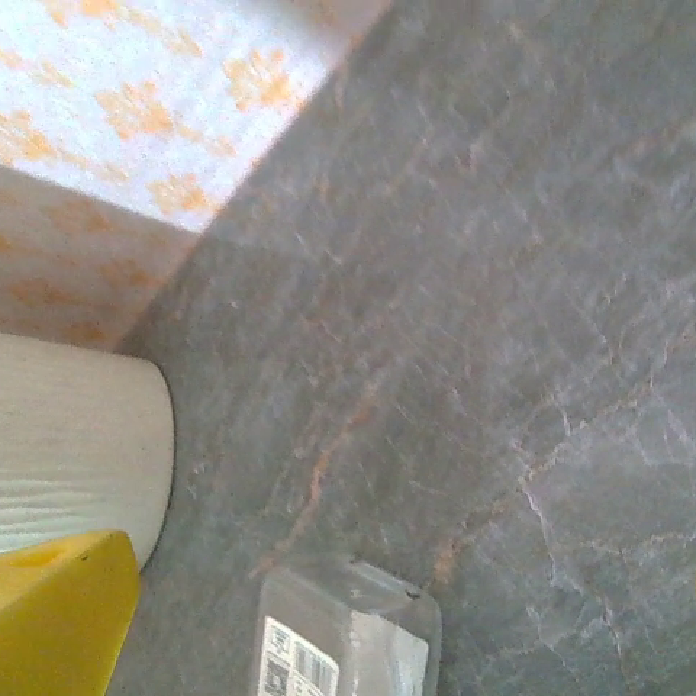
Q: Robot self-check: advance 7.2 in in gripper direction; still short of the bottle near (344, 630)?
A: no
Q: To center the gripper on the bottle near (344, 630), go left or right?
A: Going by the photo, left.
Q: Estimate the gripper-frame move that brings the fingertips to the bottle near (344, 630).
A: The gripper should go 1.3 in to the left, 5.9 in down and 3.9 in forward.
